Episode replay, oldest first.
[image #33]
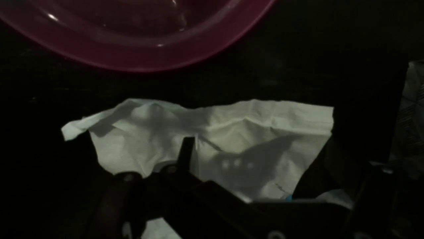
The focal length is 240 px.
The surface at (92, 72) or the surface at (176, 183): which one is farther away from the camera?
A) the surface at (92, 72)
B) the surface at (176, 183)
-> A
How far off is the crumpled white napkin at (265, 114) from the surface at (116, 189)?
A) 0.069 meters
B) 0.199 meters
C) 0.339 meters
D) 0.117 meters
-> D
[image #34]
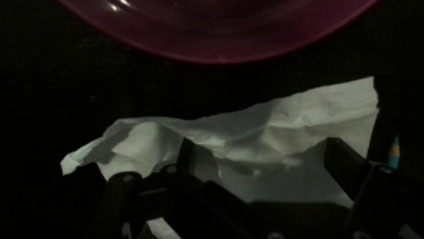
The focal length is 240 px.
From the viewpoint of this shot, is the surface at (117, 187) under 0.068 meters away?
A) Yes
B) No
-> B
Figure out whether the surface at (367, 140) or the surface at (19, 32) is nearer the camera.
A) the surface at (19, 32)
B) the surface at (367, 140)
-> A
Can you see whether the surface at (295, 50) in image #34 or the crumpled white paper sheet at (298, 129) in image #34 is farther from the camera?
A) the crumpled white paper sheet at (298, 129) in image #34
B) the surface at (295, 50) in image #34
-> A
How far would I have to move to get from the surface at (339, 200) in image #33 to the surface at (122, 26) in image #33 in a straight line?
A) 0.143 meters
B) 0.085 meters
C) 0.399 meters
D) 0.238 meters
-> D
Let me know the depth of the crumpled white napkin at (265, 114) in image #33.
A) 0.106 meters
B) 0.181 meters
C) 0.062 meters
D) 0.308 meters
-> B
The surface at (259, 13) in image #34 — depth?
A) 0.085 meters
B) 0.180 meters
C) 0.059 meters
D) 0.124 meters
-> D
